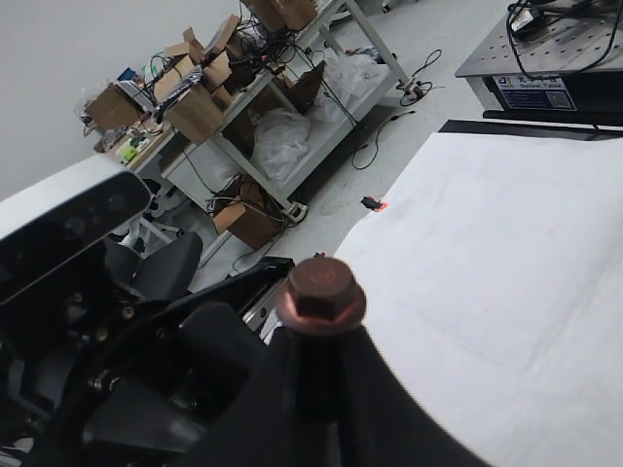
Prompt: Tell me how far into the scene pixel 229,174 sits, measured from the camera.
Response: Pixel 229,174 sits about 311.7cm away.

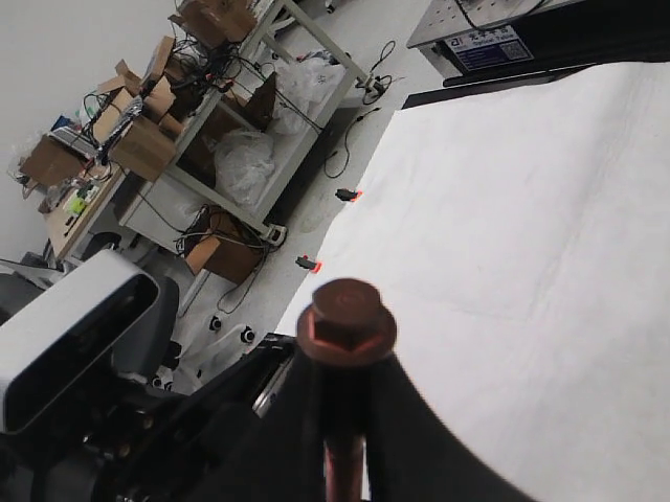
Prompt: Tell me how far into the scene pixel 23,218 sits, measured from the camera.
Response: Pixel 23,218 sits about 407.6cm away.

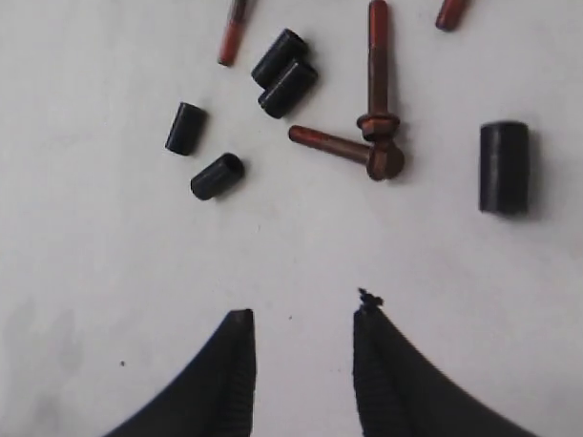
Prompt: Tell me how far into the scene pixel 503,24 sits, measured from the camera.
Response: Pixel 503,24 sits about 20.9cm away.

